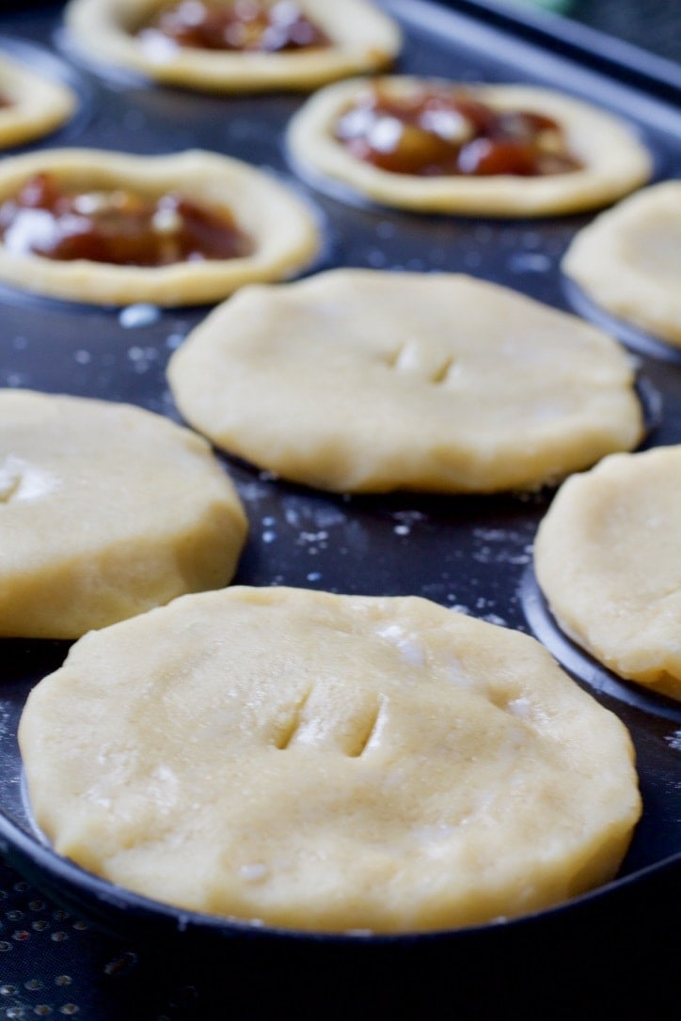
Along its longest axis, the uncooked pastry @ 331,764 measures 3.0 inches.
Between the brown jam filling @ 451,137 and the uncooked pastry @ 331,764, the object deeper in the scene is the brown jam filling.
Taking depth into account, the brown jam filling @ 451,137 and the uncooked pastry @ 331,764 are 7.4 inches apart.
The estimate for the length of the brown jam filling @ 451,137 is 1.9 inches.
